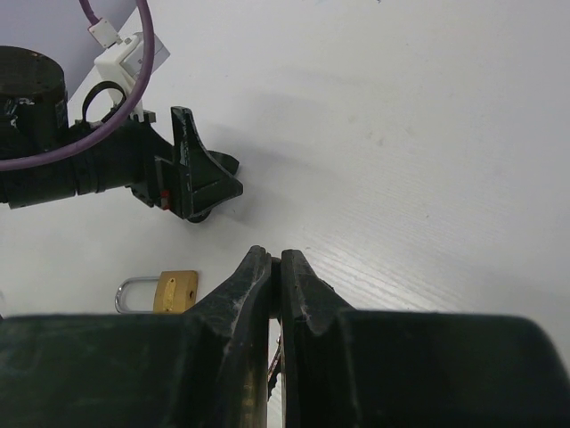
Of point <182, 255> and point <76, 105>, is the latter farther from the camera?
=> yes
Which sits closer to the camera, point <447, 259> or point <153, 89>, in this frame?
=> point <447, 259>
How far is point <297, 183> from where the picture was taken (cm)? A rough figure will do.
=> 39 centimetres
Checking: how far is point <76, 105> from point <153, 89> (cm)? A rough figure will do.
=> 20 centimetres
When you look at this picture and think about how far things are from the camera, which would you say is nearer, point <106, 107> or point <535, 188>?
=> point <535, 188>
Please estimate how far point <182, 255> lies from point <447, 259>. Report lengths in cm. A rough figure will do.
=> 29 centimetres
